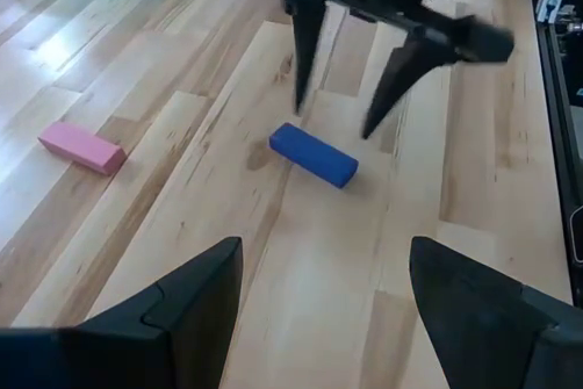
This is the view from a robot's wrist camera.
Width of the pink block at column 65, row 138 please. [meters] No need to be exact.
0.03 m.
